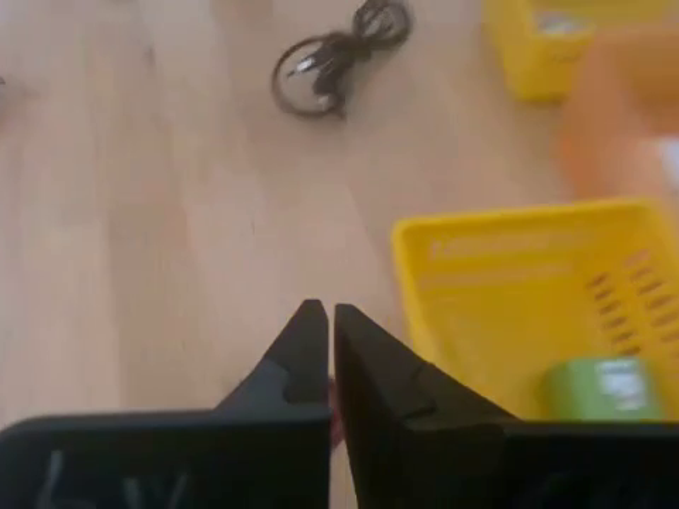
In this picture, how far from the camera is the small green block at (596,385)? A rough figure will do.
7 in.
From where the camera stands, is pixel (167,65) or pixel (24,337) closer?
Pixel (24,337).
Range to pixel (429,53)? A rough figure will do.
13 in.
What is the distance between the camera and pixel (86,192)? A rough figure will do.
10 in.
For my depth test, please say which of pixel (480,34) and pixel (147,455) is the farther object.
Pixel (480,34).
